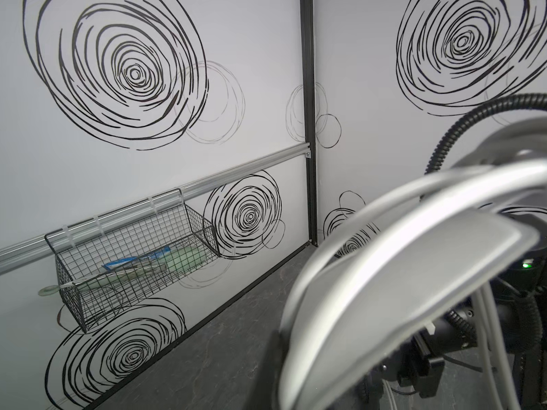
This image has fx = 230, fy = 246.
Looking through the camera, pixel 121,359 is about 66 centimeters away.
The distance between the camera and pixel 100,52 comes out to 47 centimeters.
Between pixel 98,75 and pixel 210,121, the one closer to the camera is pixel 98,75.
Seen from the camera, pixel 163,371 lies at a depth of 64 centimeters.
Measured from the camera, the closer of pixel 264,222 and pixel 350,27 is pixel 350,27.
